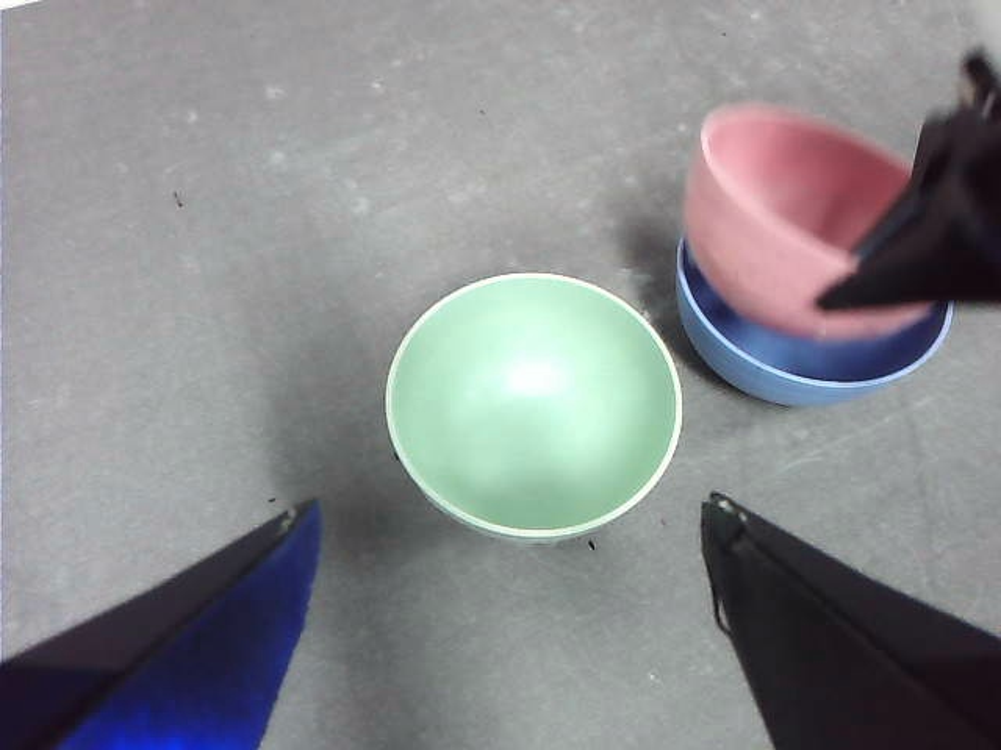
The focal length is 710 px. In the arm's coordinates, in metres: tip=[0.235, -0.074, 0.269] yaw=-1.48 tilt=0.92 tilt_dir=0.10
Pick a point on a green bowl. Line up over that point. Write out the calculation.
Green bowl: at (534, 389)
Going straight down, the gripper lands at: (520, 711)
Offset right in the image ~ 0.010 m
Offset up in the image ~ 0.176 m
Image right, in the arm's axes = (cos(yaw), sin(yaw)) = (cos(-1.48), sin(-1.48)) = (0.091, -0.996)
Image up, in the arm's axes = (-sin(yaw), cos(yaw)) = (0.996, 0.091)
Move = offset right * image right + offset up * image up = 0.010 * (0.091, -0.996) + 0.176 * (0.996, 0.091) = (0.176, 0.006) m
New position = tip + move = (0.235, -0.074) + (0.176, 0.006) = (0.411, -0.068) m
Distance to move = sqrt(0.176**2 + 0.006**2) = 0.176 m
Lined up already (within 0.02 m)? 0.176 >= 0.02, so no
